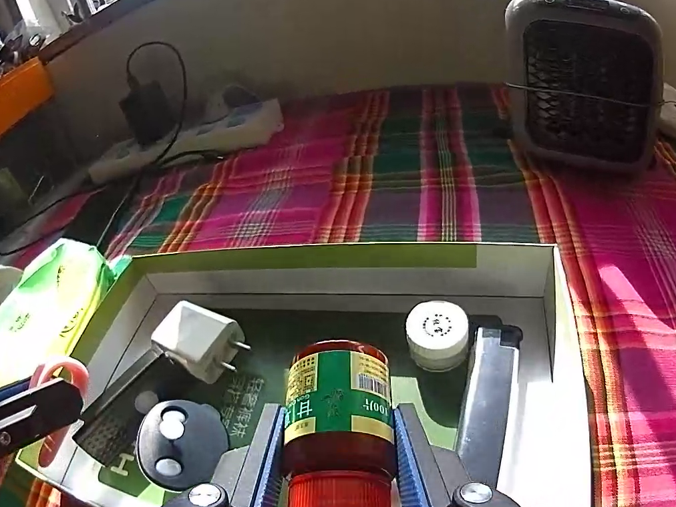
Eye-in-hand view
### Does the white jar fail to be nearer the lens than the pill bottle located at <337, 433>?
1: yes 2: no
1

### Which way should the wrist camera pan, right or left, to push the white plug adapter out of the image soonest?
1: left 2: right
2

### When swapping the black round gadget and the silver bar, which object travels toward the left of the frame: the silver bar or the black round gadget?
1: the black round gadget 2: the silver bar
2

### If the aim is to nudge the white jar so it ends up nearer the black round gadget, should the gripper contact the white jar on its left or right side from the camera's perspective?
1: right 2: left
1

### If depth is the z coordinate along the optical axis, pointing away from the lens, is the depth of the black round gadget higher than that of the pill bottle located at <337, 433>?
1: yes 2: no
1

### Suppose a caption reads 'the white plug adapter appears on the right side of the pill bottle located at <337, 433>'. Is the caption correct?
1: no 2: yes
1

